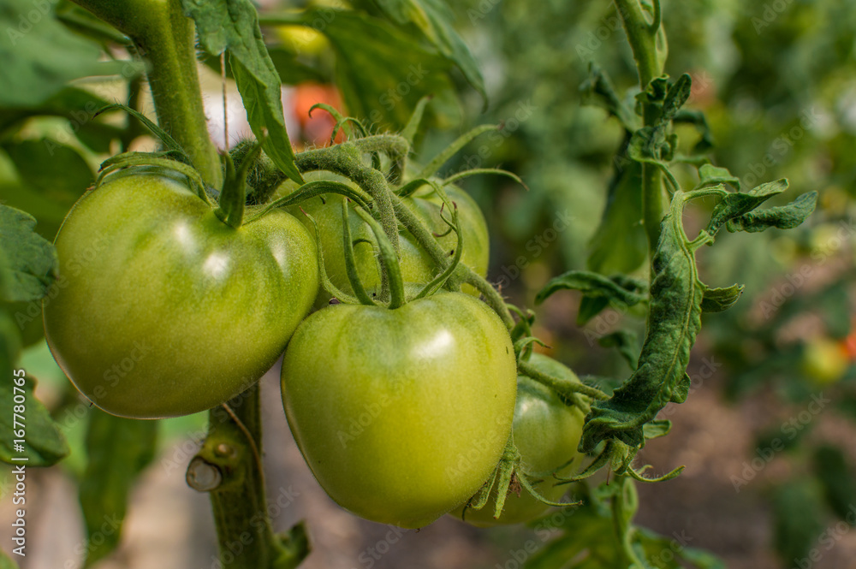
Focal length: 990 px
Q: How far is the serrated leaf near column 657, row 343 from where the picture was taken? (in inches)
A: About 11.0 inches.
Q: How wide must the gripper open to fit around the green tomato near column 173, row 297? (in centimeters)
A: About 7.7 centimeters.
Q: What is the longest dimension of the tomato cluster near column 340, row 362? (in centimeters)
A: About 15.7 centimeters.
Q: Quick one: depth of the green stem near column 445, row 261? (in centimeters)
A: About 30.4 centimeters.
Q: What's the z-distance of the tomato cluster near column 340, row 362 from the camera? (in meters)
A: About 0.276 meters.
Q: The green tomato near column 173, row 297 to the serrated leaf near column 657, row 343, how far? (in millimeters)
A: About 137 millimeters.
